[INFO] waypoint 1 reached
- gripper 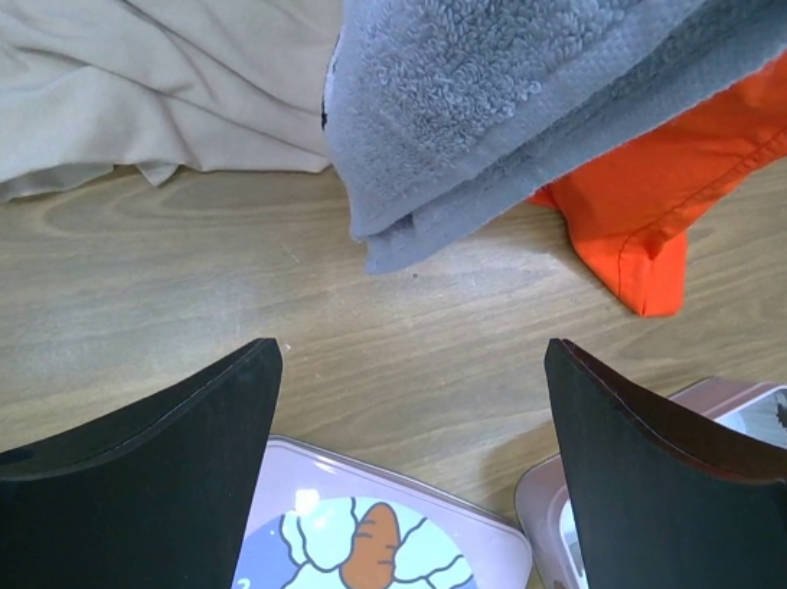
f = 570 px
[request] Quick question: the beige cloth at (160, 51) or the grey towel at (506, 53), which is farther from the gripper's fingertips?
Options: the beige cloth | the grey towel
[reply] the beige cloth
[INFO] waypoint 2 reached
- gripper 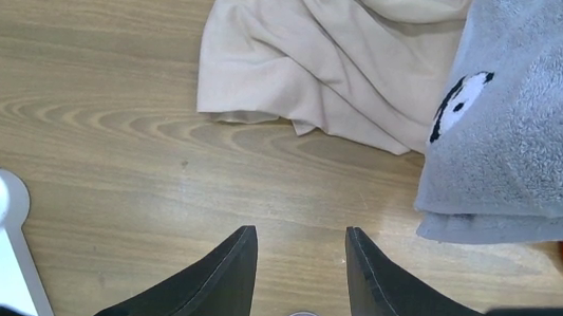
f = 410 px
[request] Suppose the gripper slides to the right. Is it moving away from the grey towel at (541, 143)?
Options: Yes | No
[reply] No
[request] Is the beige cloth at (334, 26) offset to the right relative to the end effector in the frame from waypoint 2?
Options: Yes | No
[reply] Yes
